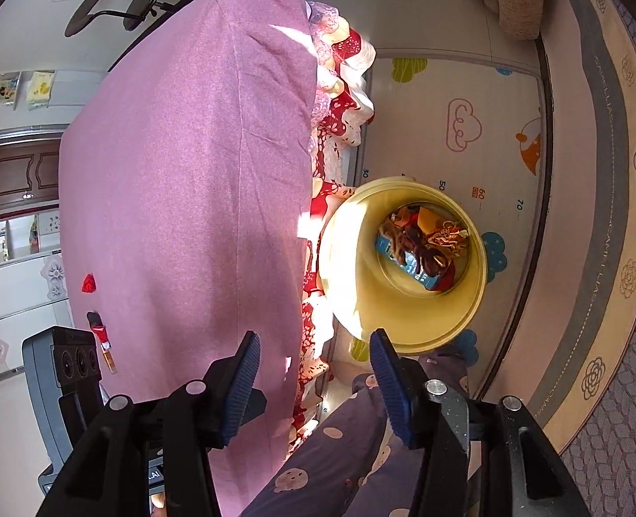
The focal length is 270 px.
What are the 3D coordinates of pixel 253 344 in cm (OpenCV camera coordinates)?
(-2.7, 3.6, 10.8)

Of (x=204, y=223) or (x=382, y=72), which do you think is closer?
(x=204, y=223)

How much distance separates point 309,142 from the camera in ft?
1.286

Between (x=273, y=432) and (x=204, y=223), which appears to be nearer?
(x=204, y=223)

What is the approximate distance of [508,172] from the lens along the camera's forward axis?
0.490m

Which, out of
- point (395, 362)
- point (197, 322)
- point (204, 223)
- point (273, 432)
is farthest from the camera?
point (273, 432)

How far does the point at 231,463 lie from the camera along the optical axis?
428 millimetres

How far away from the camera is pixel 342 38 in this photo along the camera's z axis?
0.374 metres

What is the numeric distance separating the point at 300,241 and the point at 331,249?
7.0 centimetres

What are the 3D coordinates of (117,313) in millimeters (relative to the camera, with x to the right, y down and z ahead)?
(-485, 128, 515)

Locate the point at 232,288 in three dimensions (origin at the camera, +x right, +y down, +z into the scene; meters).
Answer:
(-0.112, 0.039, 0.339)

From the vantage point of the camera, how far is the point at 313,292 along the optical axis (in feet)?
1.722

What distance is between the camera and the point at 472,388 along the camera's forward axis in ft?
1.977

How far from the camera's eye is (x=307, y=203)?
1.364 feet

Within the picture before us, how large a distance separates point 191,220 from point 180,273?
0.234ft

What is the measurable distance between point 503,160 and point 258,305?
23.96 inches

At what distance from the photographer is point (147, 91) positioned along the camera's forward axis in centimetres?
27.6

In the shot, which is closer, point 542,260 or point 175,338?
point 175,338

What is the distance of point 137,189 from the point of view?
305mm

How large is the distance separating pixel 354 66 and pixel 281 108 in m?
0.289

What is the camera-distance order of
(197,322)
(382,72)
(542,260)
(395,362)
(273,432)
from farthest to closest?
(382,72)
(273,432)
(542,260)
(197,322)
(395,362)

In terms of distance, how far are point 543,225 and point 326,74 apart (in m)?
0.547

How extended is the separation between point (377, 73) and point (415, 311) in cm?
62.1
